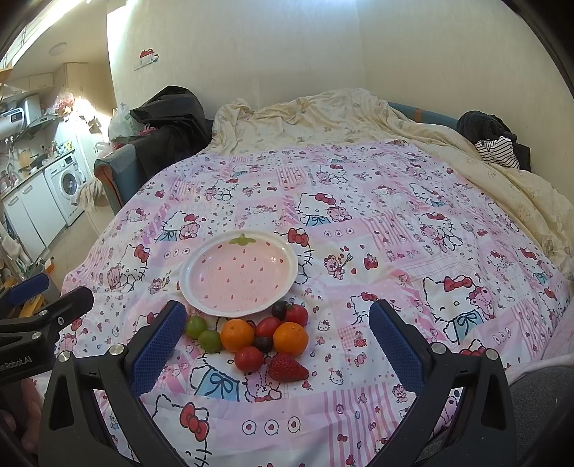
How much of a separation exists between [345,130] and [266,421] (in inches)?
51.41

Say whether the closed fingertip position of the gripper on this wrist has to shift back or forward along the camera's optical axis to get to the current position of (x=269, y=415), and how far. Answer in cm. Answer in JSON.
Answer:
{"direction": "forward", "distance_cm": 4.5}

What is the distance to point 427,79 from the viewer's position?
0.811m

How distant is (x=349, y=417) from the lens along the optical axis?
0.158m

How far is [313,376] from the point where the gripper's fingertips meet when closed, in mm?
147

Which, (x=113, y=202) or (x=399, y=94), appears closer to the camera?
(x=113, y=202)

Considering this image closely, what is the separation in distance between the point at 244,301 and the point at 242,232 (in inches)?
5.87

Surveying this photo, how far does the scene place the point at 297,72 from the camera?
52.50 inches

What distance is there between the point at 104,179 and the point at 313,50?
1.692 m

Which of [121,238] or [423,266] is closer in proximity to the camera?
[423,266]

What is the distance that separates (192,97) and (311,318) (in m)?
1.444

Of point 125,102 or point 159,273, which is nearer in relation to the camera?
point 159,273

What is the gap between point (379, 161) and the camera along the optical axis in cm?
70.6

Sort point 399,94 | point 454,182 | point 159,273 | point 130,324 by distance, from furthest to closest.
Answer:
point 399,94 > point 454,182 > point 159,273 > point 130,324

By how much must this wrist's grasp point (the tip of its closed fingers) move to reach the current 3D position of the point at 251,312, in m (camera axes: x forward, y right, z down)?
(0.155, -0.037, 0.062)

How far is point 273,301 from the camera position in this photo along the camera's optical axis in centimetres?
29.9

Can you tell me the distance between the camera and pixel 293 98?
4.711 feet

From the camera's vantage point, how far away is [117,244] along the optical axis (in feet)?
1.342

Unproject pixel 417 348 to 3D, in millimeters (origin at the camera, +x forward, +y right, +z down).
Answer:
(65, 54, 42)

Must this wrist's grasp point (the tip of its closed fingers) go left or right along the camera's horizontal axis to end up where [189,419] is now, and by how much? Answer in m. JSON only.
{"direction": "left", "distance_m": 0.096}

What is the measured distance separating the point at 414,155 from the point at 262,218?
2.349 feet

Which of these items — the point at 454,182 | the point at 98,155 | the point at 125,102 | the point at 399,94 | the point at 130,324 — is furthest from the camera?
the point at 125,102

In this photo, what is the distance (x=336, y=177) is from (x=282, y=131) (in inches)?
28.40

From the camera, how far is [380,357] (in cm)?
21.3

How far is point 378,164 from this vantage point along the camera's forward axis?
2.206 feet

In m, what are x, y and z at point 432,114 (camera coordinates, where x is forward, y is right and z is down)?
(0.813, 0.815, -0.651)

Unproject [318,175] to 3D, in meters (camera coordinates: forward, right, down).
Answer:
(0.622, 0.118, -0.186)
